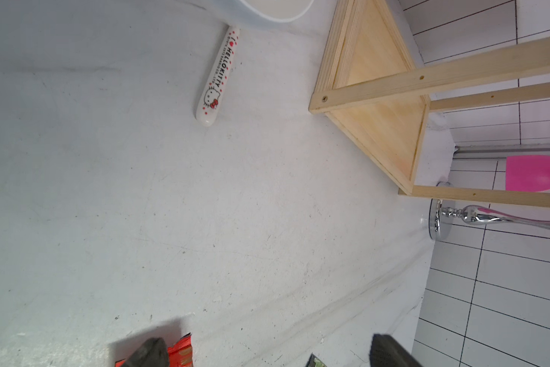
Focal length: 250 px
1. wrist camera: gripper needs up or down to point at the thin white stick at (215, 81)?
up
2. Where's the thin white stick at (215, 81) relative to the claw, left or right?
left
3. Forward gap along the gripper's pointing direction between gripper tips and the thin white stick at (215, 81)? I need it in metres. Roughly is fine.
~0.16 metres
